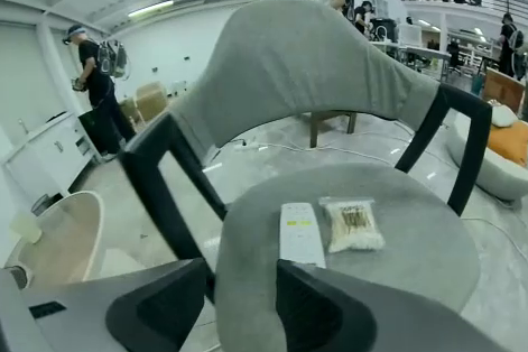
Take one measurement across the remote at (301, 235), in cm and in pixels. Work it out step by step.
Actual size ≈ 5.5 cm
Edges: (279, 235), (320, 235)
Apparent size = 320 - 279 = 41 px
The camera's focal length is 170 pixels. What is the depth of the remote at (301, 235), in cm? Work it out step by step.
Distance from the camera = focal length × actual size / apparent size = 170 × 5.5 / 41 = 22.8 cm
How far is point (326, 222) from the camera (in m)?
0.24
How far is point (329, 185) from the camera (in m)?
0.30
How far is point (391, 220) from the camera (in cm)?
21.3
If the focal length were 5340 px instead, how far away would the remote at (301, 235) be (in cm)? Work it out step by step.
Distance from the camera = focal length × actual size / apparent size = 5340 × 5.5 / 41 = 716.3 cm
